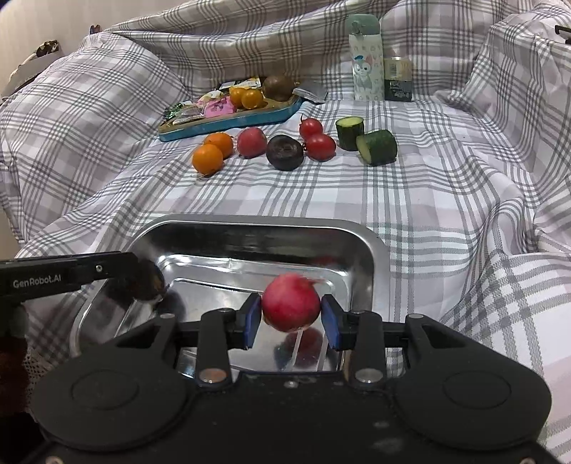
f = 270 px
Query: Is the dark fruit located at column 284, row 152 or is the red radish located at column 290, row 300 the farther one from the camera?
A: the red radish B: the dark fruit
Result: B
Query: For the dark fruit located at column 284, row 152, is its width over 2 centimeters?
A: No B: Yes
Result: B
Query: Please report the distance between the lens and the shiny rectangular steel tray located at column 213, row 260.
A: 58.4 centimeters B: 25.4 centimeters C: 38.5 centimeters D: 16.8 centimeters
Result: B
